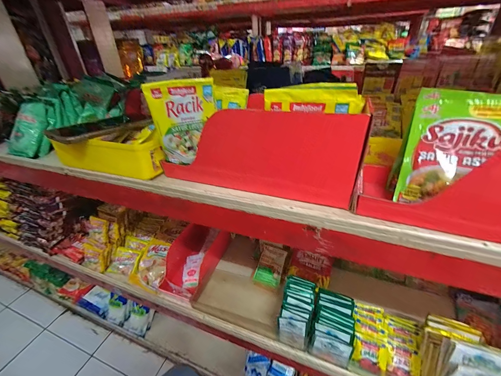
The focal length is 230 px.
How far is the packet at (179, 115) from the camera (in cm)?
33.9
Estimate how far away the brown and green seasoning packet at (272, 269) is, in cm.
68.2
